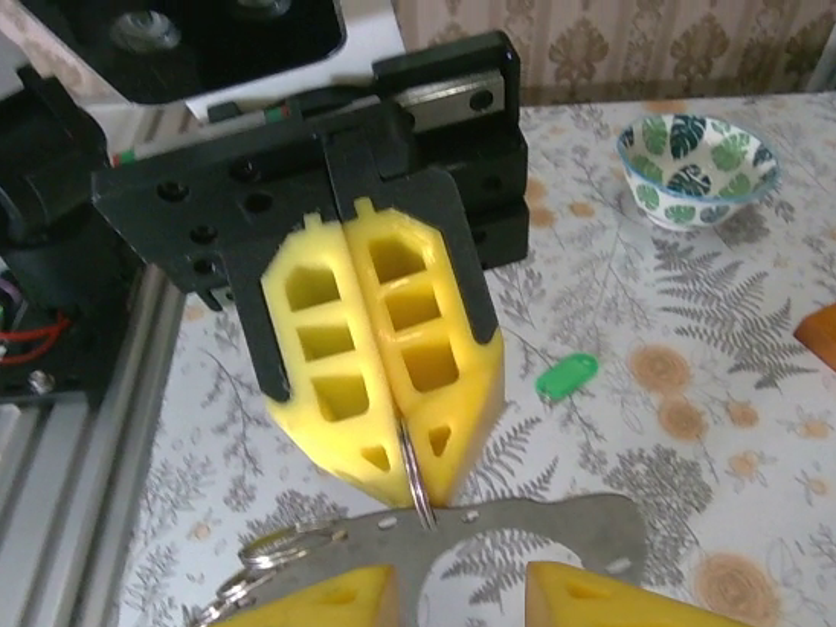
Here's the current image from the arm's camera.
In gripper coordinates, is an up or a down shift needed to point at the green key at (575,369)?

down

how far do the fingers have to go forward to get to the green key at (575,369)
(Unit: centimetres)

28.1 cm

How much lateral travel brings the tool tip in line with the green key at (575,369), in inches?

right 3.1 in

